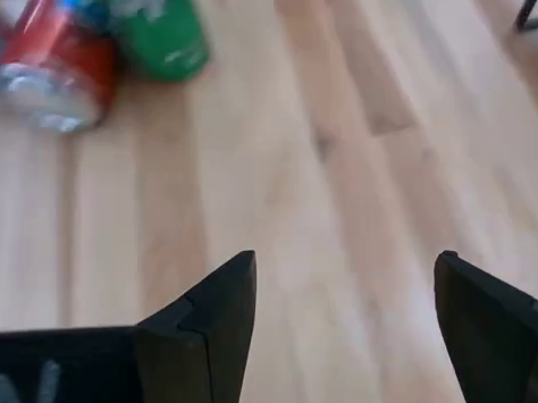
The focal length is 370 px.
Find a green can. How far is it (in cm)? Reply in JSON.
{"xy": [157, 24], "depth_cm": 24.7}
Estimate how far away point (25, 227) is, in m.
0.259
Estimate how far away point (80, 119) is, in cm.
26.6
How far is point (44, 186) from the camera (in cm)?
27.3
